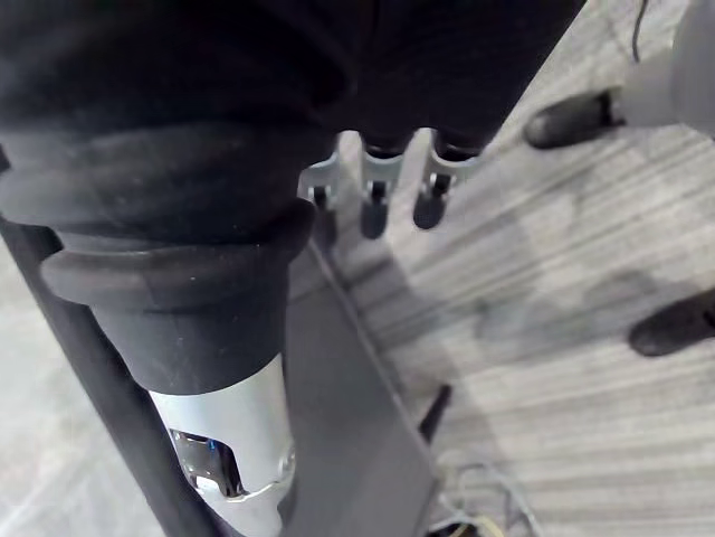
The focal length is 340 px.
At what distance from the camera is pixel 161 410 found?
65 millimetres

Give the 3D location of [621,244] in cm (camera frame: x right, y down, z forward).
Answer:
(41.4, -5.3, 50.6)

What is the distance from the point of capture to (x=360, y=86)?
0.213ft

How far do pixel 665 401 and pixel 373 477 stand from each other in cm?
49.3

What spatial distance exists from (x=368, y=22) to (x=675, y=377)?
2.348ft

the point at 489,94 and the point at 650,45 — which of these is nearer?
the point at 489,94

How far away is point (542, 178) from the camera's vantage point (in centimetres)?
53.7

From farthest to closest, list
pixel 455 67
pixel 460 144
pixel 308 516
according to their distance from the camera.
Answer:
1. pixel 308 516
2. pixel 460 144
3. pixel 455 67

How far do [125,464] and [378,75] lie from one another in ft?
1.056

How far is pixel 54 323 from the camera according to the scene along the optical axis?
25.7 cm

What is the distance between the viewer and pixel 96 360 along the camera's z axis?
0.878ft

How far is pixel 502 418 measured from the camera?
2.249 ft

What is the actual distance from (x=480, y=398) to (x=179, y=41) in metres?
0.773

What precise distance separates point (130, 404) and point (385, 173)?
28.1 cm

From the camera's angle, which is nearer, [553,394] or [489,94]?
[489,94]

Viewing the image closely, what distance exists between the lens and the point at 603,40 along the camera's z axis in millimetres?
456

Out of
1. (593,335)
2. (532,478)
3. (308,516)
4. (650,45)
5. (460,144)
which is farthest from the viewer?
(532,478)

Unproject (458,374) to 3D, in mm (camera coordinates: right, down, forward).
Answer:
(231, 201, 708)

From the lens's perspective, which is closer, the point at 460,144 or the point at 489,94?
the point at 489,94

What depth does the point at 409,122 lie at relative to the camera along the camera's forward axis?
0.257 feet

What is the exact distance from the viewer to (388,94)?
0.223 ft

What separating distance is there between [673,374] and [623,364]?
0.065 m

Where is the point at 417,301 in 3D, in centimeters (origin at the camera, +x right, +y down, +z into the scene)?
(14.4, 4.7, 71.1)
